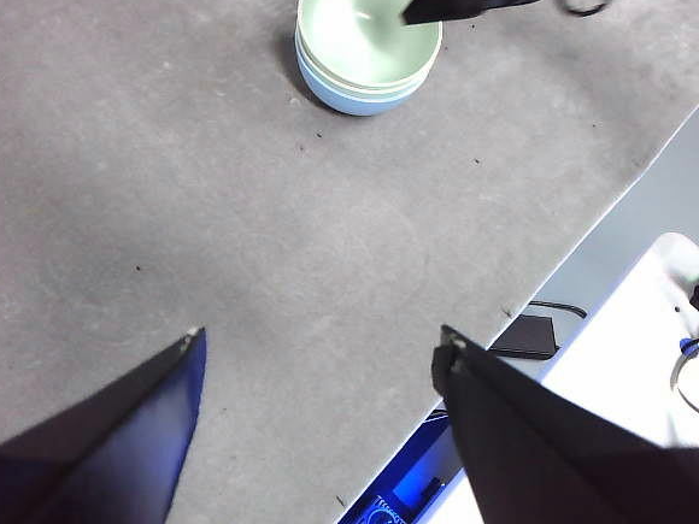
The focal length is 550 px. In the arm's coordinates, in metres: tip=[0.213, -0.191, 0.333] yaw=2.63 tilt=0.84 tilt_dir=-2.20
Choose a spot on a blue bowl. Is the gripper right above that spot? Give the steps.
Blue bowl: pixel (330, 95)
Going straight down, the gripper lands at: (269, 465)
Offset right in the image ≈ 0.045 m
Offset up in the image ≈ 0.327 m
Image right, in the arm's axes = (cos(yaw), sin(yaw)) = (cos(2.63), sin(2.63)) = (-0.872, 0.490)
Image up, in the arm's axes = (-sin(yaw), cos(yaw)) = (-0.490, -0.872)
Move = offset right * image right + offset up * image up = 0.045 * (-0.872, 0.490) + 0.327 * (-0.490, -0.872) = (-0.199, -0.263) m
Target = tip + move = (0.213, -0.191) + (-0.199, -0.263) = (0.014, -0.454) m
Length of the move = sqrt((-0.199)^2 + (-0.263)^2) = 0.330 m
Lined up (within 0.02 m)? 0.330 >= 0.02, so no
